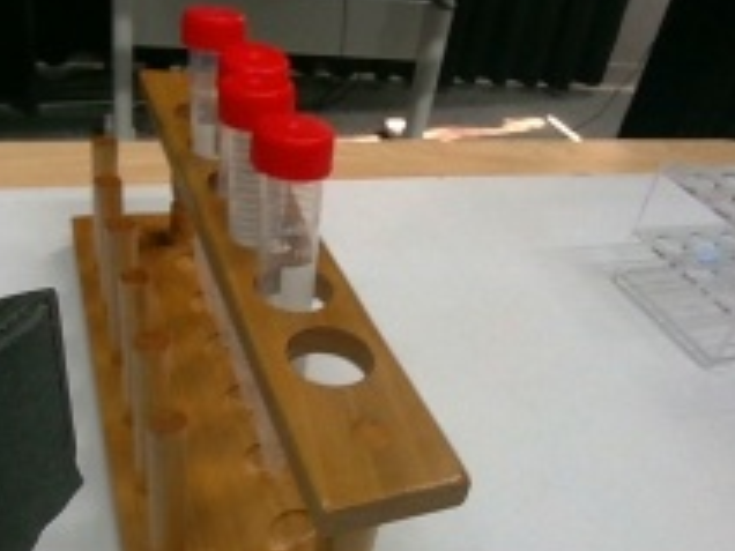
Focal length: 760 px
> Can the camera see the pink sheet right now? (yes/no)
No.
> Distance of the spot at pixel (636, 469) from the lens? Roughly is fine.
0.30m.
> Who is nearer to the camera, the spot at pixel (525, 39) or the spot at pixel (36, 278)?
The spot at pixel (36, 278).
> Give a pixel on the wooden rack, and its distance along the optical axis in meters.
(275, 396), 0.18m
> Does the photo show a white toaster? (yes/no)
No.
